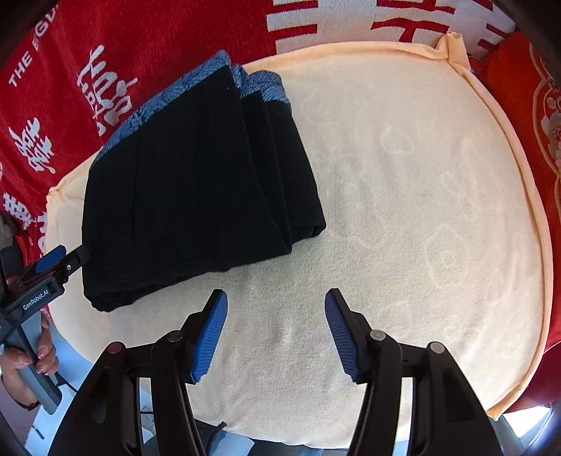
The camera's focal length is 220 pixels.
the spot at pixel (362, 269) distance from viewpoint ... 166 mm
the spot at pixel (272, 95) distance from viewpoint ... 167 mm
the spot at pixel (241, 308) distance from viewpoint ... 192 mm
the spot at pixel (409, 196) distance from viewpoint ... 160 mm
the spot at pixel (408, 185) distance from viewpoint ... 161 mm
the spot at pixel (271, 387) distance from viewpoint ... 171 mm
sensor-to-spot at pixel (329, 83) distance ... 186 mm
